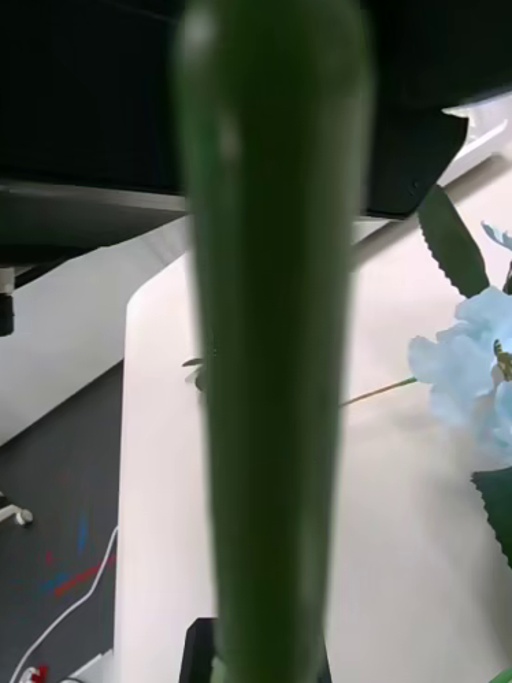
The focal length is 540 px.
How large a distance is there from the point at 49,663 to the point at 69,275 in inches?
60.54

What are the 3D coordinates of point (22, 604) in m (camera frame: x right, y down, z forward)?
(-0.803, 0.905, 1.786)

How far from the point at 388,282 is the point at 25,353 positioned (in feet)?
7.727

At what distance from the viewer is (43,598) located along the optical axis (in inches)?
68.45

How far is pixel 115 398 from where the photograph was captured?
2479mm

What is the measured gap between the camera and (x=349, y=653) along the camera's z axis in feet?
1.026

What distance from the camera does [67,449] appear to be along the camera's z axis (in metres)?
2.397

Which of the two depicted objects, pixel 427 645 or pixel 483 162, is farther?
pixel 483 162

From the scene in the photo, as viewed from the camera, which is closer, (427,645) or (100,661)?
(427,645)

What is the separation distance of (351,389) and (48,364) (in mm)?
2408

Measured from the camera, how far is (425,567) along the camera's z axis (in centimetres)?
32.6

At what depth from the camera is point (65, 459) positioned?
235.0 centimetres

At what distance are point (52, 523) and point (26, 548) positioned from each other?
0.134 m

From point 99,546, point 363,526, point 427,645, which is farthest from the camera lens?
point 99,546

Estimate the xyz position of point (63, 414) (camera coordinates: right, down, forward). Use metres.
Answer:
(-0.980, 0.371, 2.707)

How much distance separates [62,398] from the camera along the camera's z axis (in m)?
2.736

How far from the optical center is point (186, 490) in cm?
50.9

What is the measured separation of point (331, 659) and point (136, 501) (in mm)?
284

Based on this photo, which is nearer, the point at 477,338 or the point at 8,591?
the point at 477,338

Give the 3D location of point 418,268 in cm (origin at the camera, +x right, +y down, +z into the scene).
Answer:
(16.4, -7.3, 55.1)

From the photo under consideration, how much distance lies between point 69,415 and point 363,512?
8.187 feet

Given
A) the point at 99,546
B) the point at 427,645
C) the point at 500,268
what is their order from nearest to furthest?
the point at 427,645 < the point at 500,268 < the point at 99,546

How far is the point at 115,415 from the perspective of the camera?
7.775 feet
